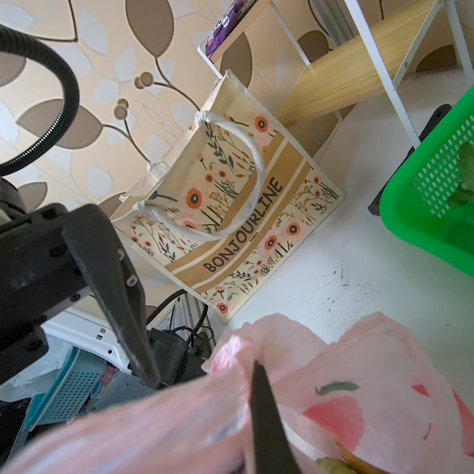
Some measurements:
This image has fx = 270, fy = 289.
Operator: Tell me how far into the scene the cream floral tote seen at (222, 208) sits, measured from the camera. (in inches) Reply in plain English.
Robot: Estimated at 17.9 inches.
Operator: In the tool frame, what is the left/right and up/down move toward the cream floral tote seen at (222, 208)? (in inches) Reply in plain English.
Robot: Move 1.4 inches left and 3.4 inches down.
